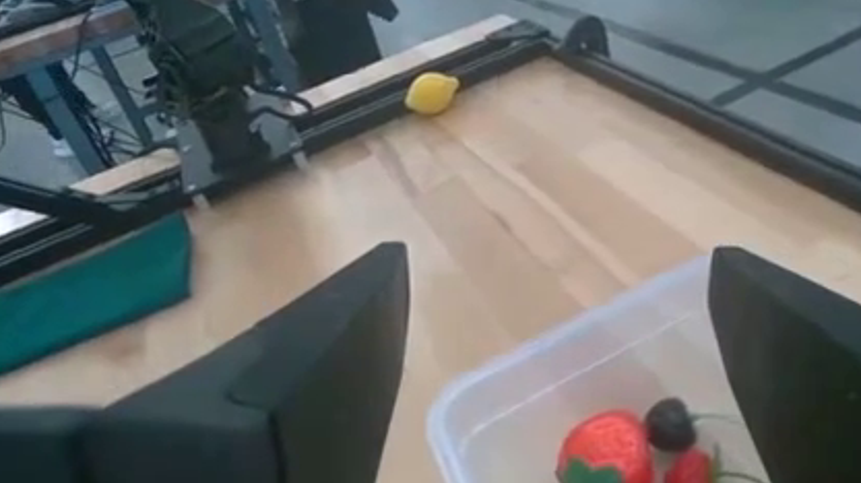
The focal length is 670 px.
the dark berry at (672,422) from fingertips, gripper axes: Right: 7.8 centimetres; down: 17.7 centimetres; forward: 17.7 centimetres.
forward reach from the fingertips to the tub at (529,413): 16.0 centimetres.
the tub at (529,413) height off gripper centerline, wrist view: Down: 15.7 centimetres.
